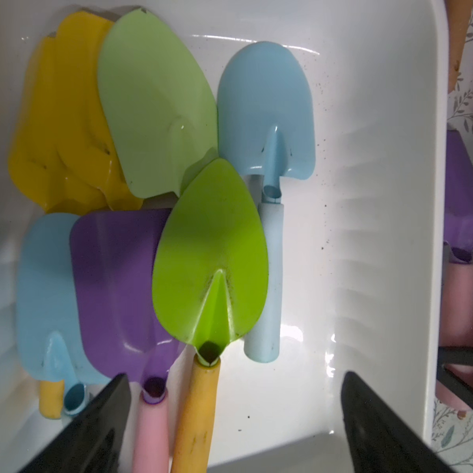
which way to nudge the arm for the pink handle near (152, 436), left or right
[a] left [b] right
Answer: [a]
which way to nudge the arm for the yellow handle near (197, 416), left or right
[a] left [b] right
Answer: [a]
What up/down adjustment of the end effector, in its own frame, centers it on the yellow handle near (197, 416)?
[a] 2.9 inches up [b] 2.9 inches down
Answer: [b]
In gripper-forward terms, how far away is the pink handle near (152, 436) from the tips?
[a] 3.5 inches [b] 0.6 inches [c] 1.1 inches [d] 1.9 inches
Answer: [c]
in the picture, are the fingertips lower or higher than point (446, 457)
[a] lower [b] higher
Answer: [b]
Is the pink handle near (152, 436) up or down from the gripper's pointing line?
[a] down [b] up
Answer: [a]
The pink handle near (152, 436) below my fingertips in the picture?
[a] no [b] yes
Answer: [b]
